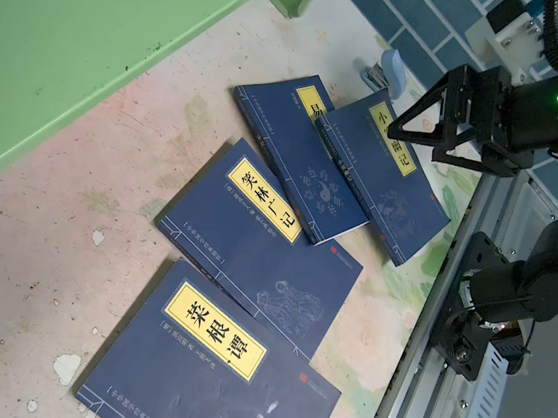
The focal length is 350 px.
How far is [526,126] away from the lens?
1.154 ft

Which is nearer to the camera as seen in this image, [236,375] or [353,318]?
[236,375]

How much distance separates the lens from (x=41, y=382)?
0.213m

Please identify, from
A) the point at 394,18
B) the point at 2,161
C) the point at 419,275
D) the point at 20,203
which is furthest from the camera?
the point at 394,18

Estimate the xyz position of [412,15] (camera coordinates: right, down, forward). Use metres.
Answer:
(0.204, -0.284, 0.663)

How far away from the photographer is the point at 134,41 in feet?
0.701

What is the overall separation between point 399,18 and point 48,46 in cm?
61.7

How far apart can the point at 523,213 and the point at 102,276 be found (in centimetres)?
64.8

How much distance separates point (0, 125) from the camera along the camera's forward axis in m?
0.154

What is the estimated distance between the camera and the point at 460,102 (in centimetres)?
35.7

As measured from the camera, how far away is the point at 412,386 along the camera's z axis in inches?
15.55

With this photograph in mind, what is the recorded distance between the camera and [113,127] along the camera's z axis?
32.3 centimetres

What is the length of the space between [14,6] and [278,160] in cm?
25.3

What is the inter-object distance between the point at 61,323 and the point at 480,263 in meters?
0.518

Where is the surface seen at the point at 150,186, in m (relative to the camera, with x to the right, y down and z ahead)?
(-0.123, -0.019, 0.319)

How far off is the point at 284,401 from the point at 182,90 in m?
0.307

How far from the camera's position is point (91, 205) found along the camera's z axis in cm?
28.3

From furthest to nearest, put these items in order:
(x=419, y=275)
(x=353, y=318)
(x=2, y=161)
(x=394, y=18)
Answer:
(x=394, y=18) > (x=419, y=275) > (x=353, y=318) > (x=2, y=161)

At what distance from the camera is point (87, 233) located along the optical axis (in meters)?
0.271

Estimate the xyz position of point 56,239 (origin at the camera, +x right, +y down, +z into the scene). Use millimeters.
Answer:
(-180, 23, 257)

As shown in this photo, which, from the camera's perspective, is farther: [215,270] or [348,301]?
[348,301]

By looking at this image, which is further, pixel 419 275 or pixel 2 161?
pixel 419 275

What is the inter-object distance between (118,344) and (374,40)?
56.5 cm
